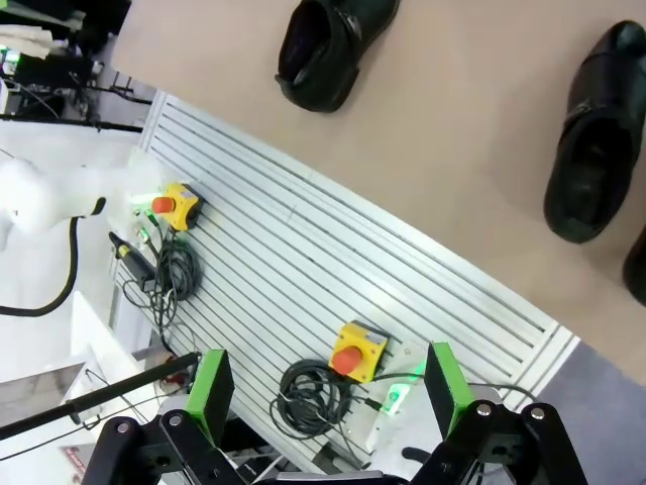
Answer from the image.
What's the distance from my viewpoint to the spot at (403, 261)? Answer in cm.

It's roughly 57.9cm from the lens.

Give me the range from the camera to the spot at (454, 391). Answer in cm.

Its depth is about 10.4cm.

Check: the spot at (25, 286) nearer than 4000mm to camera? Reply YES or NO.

YES

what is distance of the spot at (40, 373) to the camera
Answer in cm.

About 62.6cm.

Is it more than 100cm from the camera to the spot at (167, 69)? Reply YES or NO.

NO

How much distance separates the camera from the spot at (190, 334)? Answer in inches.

Its depth is about 33.4in.

